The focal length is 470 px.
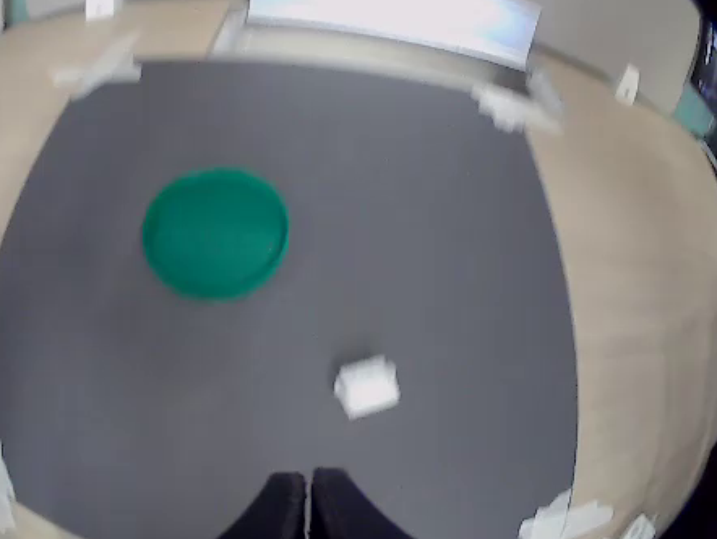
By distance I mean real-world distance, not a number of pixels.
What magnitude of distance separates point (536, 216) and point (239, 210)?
0.682 ft

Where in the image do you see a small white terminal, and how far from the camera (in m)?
(365, 387), 0.216 m

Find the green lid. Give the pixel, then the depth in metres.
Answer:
(214, 232), 0.252 metres

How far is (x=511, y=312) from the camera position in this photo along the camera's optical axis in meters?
0.269

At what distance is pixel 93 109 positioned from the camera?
0.287 m

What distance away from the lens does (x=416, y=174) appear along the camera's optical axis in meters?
0.307

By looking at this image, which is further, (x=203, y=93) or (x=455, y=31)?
(x=455, y=31)

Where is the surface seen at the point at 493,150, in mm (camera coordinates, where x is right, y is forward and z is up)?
(109, 338, 92)

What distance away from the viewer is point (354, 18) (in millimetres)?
416

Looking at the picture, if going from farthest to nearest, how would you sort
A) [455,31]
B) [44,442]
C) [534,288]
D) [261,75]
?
[455,31], [261,75], [534,288], [44,442]

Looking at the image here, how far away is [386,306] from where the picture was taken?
255mm

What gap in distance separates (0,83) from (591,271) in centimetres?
60.1

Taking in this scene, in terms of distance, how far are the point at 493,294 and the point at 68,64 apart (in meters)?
0.424

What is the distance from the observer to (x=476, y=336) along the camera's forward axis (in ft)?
0.841

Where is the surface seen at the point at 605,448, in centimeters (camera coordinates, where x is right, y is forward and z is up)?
(18.0, 23.3, -13.1)

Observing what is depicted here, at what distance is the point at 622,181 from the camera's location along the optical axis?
37.0cm

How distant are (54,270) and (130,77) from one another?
18.8 cm

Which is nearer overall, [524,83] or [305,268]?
[305,268]

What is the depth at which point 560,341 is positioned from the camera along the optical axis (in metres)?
0.266
